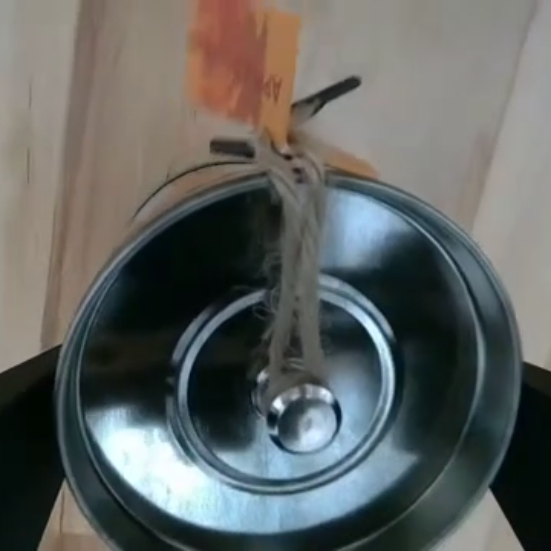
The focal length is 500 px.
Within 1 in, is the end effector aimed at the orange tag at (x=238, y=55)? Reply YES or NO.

NO

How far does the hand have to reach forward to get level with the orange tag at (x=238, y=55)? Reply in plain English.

To be level with the orange tag at (x=238, y=55), the gripper must still advance 6.7 cm.

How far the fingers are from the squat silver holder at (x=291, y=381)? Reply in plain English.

The Euclidean distance from the gripper fingertips to the squat silver holder at (x=291, y=381) is 3.4 cm.

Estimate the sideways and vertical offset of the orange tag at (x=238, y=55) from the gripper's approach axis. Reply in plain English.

To center the orange tag at (x=238, y=55) on the tool axis, the gripper moves 0.7 cm left and 6.8 cm up.

